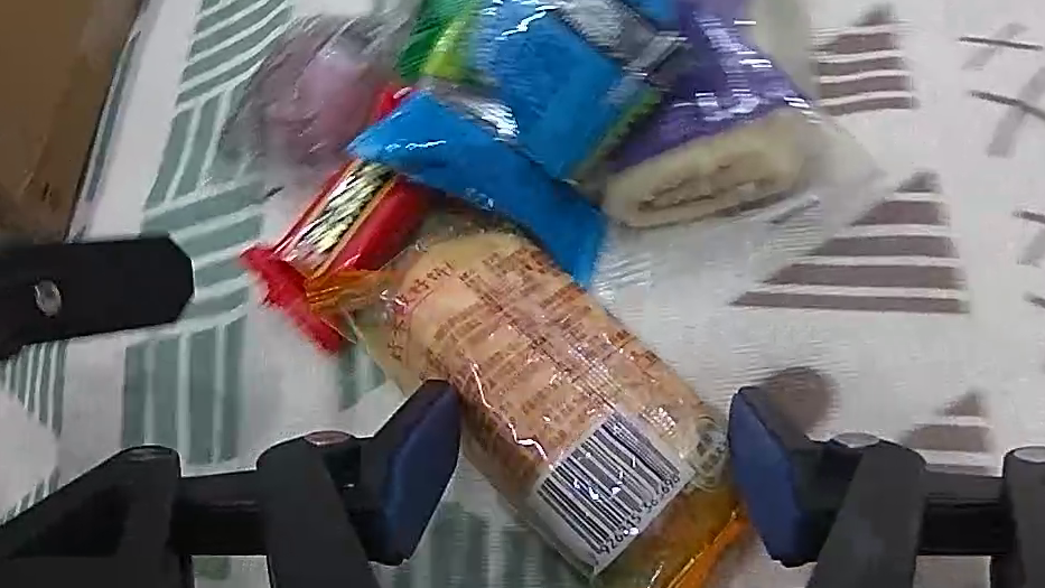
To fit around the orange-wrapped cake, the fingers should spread 3.6 centimetres.
